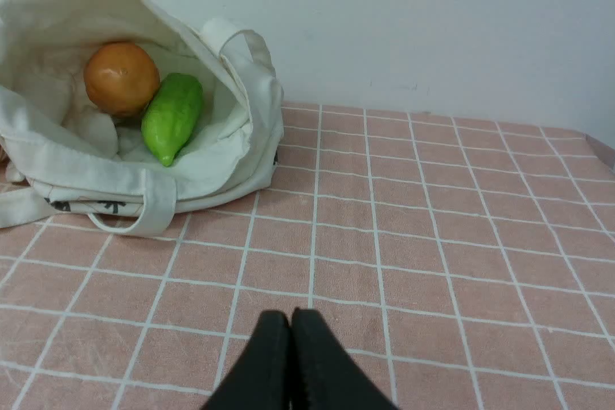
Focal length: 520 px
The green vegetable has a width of 0.038 m.
